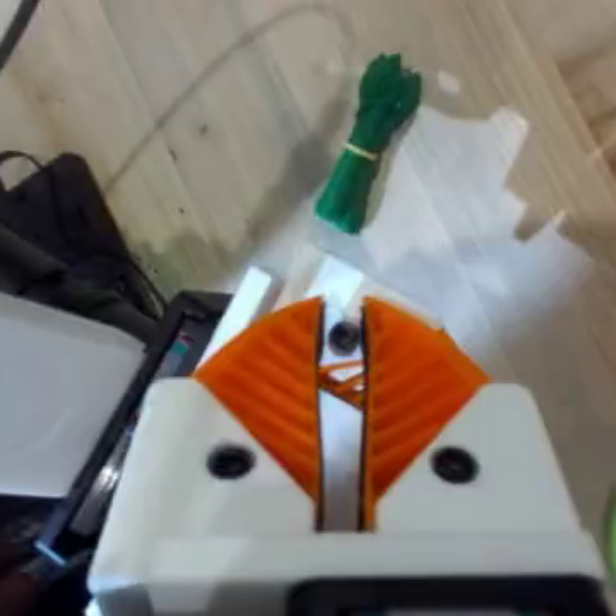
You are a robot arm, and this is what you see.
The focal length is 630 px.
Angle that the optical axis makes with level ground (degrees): 70
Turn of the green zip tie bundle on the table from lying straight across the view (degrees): 64
